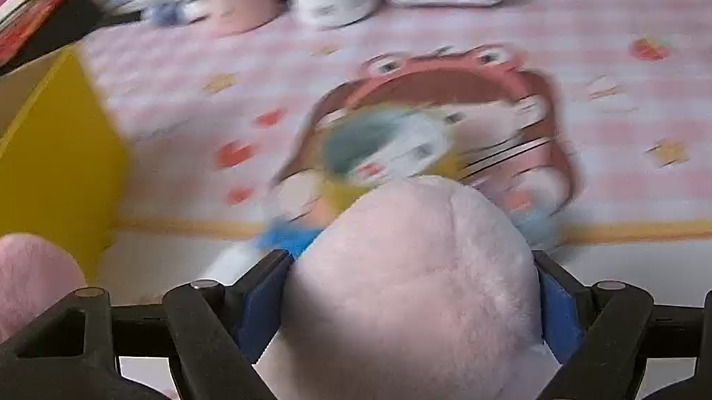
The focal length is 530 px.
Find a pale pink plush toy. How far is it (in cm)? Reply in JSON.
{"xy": [410, 302], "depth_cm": 10.8}
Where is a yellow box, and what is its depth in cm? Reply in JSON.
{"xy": [28, 174], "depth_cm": 26.5}
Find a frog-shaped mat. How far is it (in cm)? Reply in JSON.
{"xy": [495, 104], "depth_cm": 40.5}
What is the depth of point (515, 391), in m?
0.104
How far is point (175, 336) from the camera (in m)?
0.075
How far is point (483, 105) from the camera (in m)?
0.405
